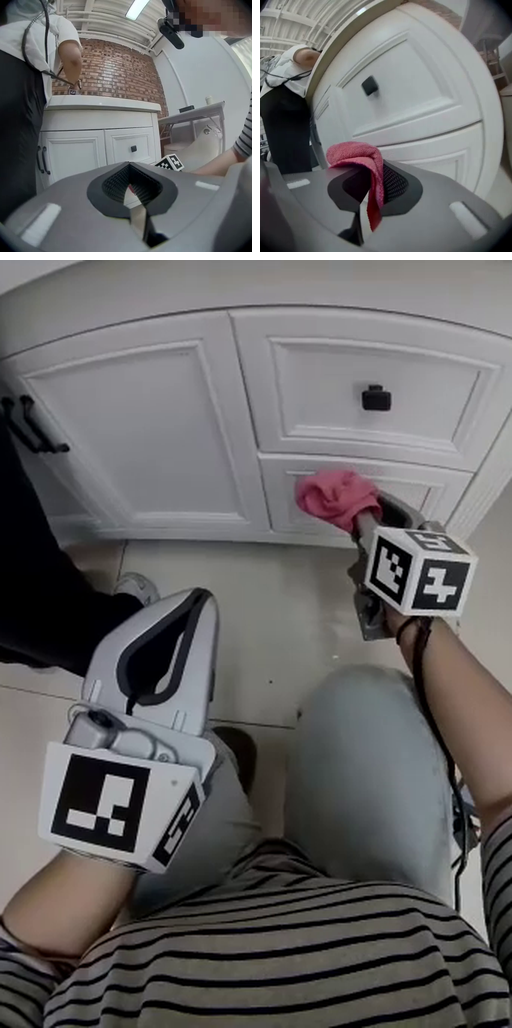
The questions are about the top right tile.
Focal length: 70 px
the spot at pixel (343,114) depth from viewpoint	181 millimeters
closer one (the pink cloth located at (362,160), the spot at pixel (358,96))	the pink cloth located at (362,160)
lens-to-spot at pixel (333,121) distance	216 millimeters
